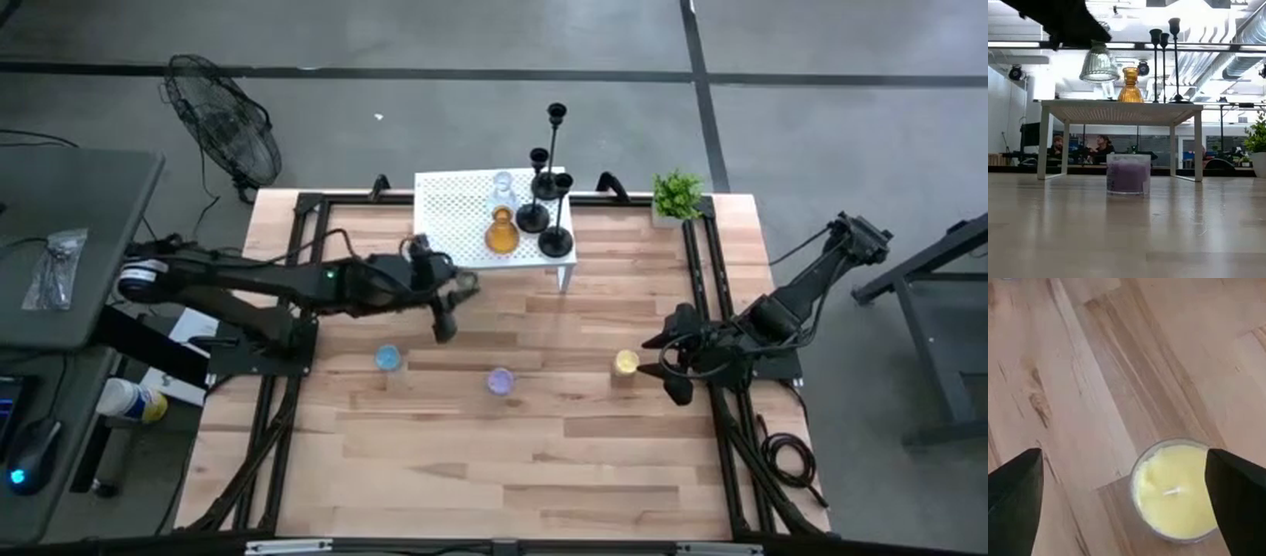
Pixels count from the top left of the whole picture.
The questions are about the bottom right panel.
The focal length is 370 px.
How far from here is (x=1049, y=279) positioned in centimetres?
31.2

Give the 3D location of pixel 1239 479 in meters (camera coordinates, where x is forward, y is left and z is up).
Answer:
(0.089, -0.026, -0.014)

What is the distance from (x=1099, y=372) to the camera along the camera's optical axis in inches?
10.54

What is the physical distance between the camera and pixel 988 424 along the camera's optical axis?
10.58 inches

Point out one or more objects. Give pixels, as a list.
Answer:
- yellow candle glass [1179,491]

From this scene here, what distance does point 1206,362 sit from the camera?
0.26 meters

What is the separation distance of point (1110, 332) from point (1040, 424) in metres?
0.09

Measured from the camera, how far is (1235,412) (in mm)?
239

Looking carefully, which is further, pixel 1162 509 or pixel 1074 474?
pixel 1074 474

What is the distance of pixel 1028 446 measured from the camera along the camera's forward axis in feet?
0.84

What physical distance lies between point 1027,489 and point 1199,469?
12.5cm

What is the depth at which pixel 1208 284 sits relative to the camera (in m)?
0.28

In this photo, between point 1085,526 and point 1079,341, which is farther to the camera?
point 1079,341

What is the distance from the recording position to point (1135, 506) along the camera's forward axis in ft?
0.64

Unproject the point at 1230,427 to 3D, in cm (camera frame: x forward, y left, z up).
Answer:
(23.6, -6.4, -0.6)

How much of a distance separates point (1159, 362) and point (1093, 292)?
0.09 metres

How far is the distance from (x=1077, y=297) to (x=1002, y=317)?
68mm
